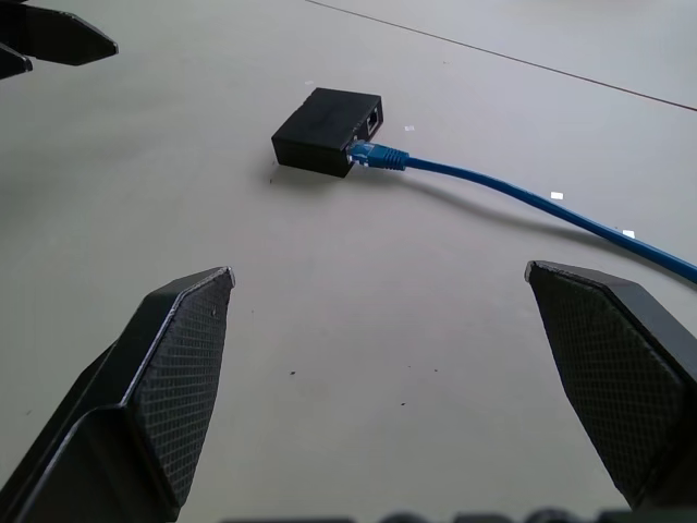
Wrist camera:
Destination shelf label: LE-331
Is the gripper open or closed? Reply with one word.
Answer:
Open
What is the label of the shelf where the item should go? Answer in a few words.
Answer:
LE-331
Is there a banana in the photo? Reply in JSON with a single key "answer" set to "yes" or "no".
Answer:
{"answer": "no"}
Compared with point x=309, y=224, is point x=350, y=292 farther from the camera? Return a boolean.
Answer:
false
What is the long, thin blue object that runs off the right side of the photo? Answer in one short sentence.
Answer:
It is a blue network cable.
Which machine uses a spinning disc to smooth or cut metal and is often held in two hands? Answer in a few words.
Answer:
An angle grinder
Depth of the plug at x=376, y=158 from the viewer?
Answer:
23.1 cm
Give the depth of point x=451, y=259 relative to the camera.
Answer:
19.4 cm
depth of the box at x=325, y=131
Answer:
24.2 cm
